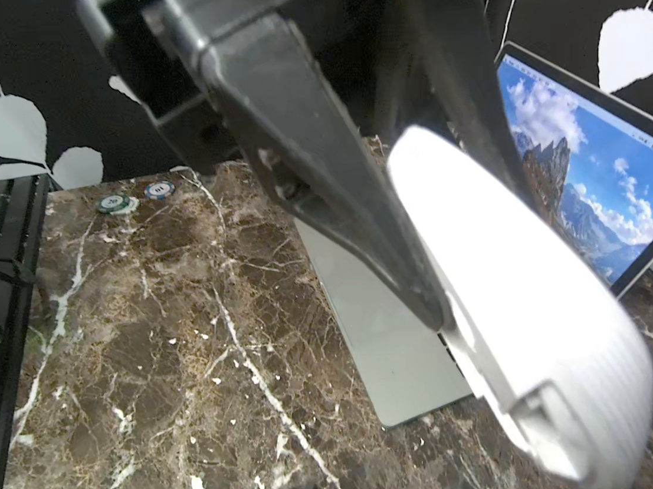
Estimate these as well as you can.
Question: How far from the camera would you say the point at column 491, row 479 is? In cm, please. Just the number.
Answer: 30.3

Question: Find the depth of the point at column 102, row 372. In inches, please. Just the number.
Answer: 15.6

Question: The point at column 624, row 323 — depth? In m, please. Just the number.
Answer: 0.067

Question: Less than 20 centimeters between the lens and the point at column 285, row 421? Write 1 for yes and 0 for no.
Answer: 0

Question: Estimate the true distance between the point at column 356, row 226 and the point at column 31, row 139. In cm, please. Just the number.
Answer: 66.7

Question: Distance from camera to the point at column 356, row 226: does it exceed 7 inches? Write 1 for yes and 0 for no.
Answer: 0

